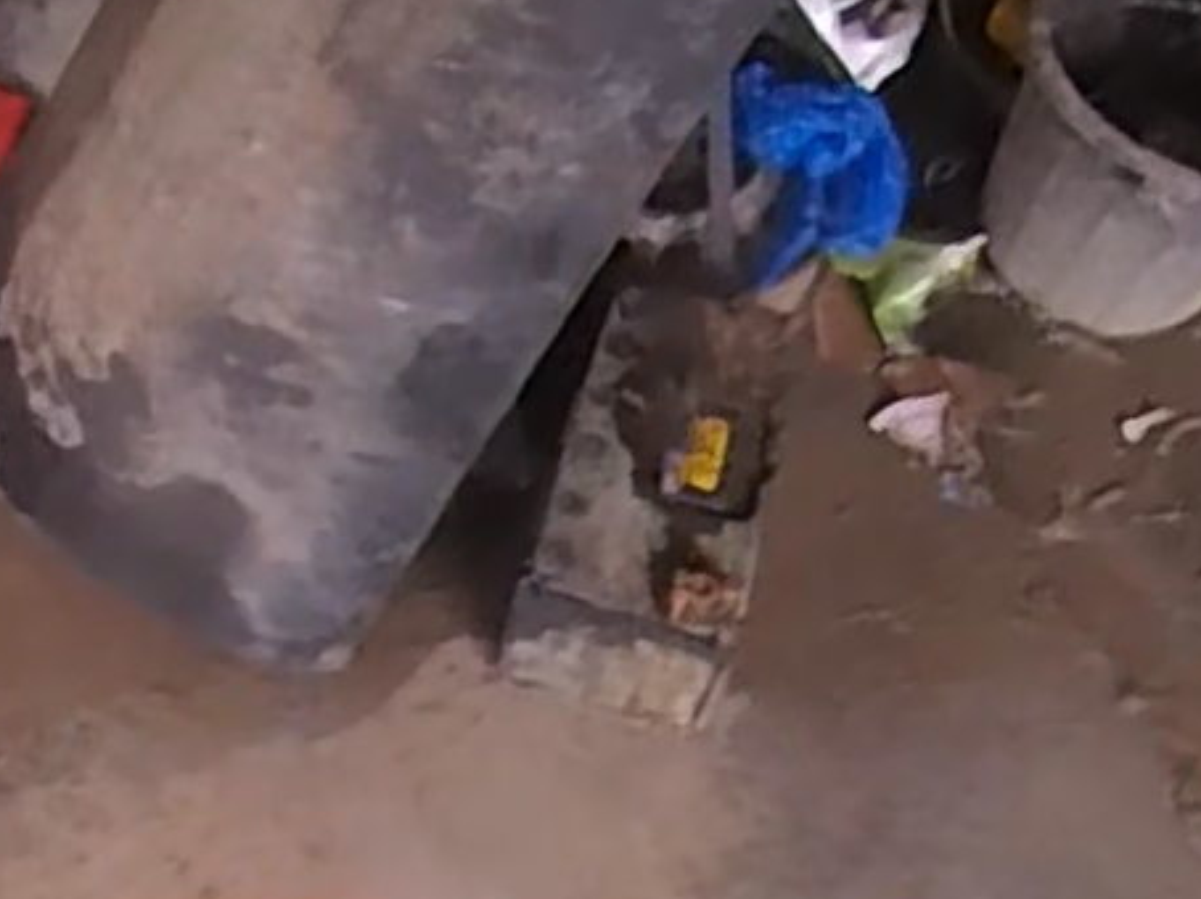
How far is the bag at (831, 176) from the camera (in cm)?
149.6
